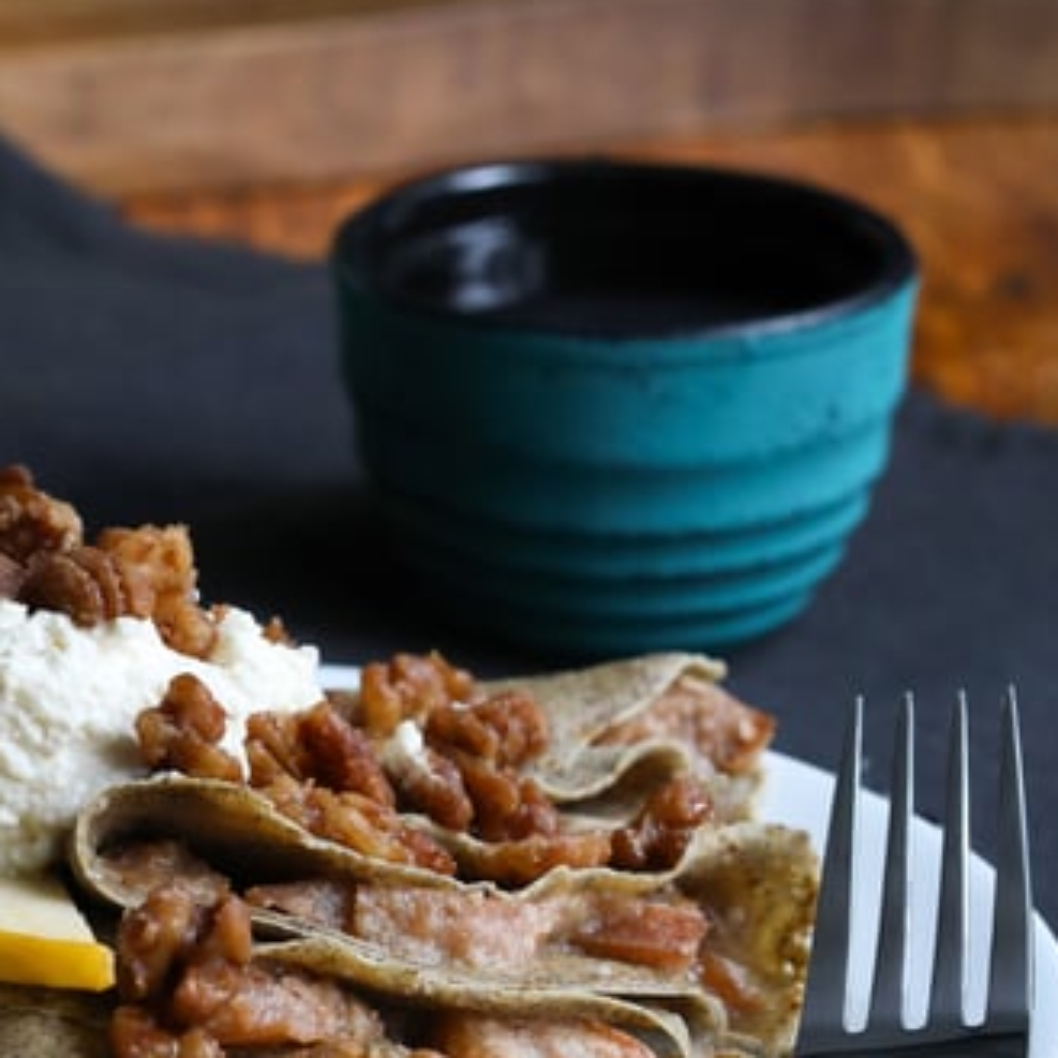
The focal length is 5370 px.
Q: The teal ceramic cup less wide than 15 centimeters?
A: Yes.
